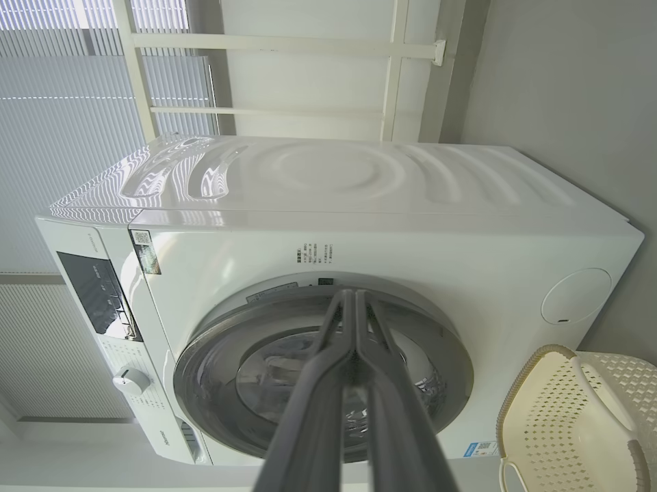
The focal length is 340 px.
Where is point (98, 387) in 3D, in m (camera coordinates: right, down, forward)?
(-1.250, 0.768, 1.830)

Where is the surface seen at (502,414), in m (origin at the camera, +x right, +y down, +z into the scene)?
(0.285, 0.276, 0.527)

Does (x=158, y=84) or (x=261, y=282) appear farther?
(x=158, y=84)

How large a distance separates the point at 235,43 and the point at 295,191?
72.8 centimetres

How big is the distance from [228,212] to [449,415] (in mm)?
471

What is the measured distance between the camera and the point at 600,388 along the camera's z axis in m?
0.373

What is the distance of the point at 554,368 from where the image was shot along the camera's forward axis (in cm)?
47.7

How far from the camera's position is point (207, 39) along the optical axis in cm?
94.4

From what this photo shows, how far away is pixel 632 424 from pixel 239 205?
50.8 centimetres

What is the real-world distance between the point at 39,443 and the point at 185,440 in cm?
196.3

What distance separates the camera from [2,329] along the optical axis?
162.4 centimetres

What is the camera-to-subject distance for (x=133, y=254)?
413 mm

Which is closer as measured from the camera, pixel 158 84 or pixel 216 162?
pixel 216 162

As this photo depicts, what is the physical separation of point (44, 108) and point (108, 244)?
1076mm

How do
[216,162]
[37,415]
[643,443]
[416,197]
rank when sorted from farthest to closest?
1. [37,415]
2. [216,162]
3. [416,197]
4. [643,443]

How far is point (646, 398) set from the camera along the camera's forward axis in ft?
1.134

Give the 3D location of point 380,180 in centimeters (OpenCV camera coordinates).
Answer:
(8.2, -10.4, 52.1)

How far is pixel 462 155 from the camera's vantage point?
2.131ft

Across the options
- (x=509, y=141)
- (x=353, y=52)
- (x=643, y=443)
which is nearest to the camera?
(x=643, y=443)

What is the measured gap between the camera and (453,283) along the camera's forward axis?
43.5 centimetres

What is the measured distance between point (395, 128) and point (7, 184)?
1.439m

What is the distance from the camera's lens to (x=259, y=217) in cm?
41.8

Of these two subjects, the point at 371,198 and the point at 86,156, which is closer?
the point at 371,198
